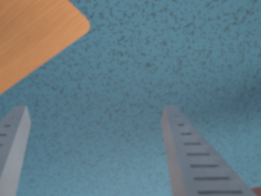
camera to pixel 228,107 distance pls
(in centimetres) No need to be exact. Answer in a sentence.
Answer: Pixel 228,107 has a depth from the camera of 34 cm.
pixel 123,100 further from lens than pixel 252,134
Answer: No.
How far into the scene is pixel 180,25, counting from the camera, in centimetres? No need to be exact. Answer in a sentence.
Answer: From the viewpoint of this photo, pixel 180,25 is 24 cm away.
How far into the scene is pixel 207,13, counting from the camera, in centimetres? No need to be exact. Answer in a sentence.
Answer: Along the camera's viewing axis, pixel 207,13 is 24 cm out.
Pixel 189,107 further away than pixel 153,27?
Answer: Yes.
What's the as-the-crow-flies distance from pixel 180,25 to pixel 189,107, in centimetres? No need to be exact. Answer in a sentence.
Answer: The distance separating pixel 180,25 and pixel 189,107 is roughly 11 cm.
